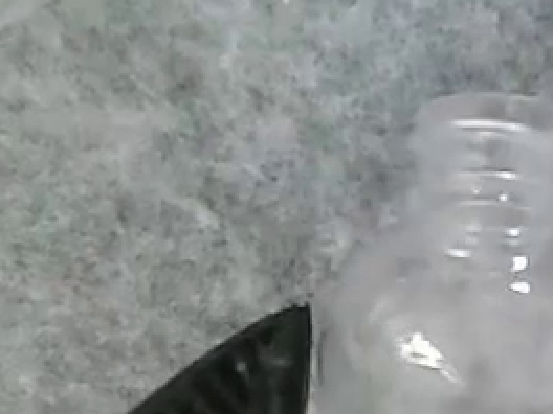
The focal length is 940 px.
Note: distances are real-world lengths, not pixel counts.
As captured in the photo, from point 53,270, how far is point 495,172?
0.215 feet

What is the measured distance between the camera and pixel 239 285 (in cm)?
14.2

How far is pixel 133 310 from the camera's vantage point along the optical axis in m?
0.14

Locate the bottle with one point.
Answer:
(470, 402)

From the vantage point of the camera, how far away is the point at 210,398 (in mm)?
114

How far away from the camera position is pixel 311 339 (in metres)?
0.13

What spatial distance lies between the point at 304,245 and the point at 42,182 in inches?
1.47

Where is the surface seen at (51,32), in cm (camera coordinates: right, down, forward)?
(-2.9, -2.3, 13.1)

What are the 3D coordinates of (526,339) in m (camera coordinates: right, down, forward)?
(0.033, 0.018, 0.123)

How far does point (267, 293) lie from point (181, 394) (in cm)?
3.1

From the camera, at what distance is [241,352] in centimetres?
12.1

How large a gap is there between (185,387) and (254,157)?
0.04 metres

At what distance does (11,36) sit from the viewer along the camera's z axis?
131 mm

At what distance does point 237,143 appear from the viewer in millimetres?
134

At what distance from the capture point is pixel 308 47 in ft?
0.42
